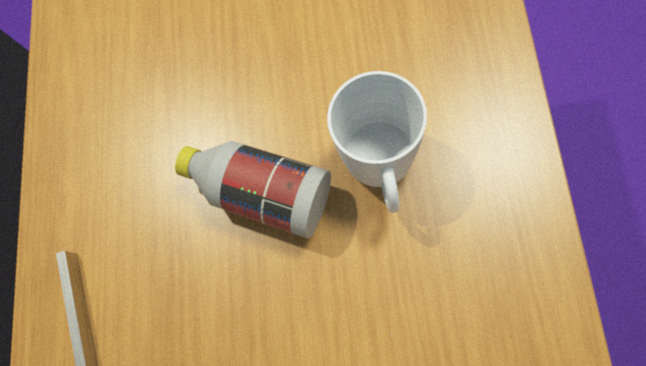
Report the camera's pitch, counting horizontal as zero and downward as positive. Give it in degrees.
approximately 73°

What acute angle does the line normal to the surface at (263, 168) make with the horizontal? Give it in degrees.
approximately 73°

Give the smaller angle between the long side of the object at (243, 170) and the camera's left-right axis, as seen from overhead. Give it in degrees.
approximately 20°

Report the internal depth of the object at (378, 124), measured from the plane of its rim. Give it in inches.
approximately 3.7 in

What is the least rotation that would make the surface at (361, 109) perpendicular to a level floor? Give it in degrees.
approximately 4°

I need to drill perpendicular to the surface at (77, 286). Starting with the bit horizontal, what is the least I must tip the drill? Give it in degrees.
approximately 0°

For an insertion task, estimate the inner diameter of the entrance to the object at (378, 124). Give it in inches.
approximately 3.0 in

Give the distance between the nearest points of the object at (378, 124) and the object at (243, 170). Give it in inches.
approximately 0.6 in

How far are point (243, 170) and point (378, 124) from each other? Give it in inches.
approximately 5.8 in

